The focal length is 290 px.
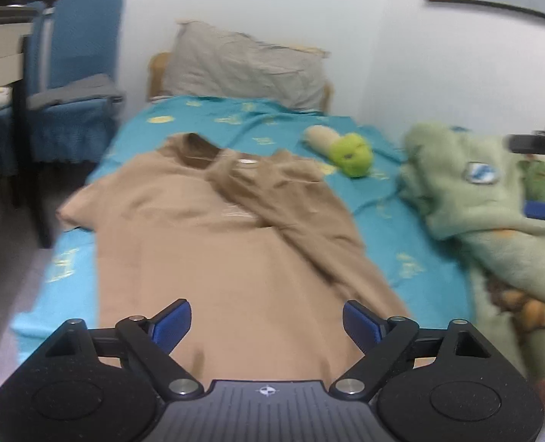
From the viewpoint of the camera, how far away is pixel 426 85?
0.983 m

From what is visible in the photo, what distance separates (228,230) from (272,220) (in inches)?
2.39

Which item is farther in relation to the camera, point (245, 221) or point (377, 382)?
point (245, 221)

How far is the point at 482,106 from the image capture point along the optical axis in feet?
2.421

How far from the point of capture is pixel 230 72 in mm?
993

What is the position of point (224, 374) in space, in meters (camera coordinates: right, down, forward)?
(-0.037, 0.118, 0.194)

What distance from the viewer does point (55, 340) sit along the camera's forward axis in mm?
67

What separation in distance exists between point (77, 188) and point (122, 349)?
1.266m

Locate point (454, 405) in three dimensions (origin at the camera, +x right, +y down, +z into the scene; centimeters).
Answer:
(4.1, 4.1, 4.4)

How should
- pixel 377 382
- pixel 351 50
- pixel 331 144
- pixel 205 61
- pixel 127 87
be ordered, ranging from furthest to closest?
pixel 351 50
pixel 127 87
pixel 205 61
pixel 331 144
pixel 377 382

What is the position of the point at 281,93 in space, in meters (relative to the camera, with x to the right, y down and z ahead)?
(0.039, -0.525, 1.080)

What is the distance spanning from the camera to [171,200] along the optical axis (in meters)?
0.352

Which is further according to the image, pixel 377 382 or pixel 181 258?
pixel 181 258

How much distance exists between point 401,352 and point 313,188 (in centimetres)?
38.7

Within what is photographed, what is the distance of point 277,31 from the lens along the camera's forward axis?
1116mm

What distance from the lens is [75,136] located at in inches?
31.66

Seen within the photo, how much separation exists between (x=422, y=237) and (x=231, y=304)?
0.430 m

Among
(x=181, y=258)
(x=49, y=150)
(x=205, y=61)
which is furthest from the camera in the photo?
(x=205, y=61)

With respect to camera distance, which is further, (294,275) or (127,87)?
(127,87)

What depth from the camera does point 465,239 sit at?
413mm

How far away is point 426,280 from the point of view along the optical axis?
367 mm

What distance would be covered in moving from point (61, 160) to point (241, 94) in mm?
740

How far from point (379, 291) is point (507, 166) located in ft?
1.352
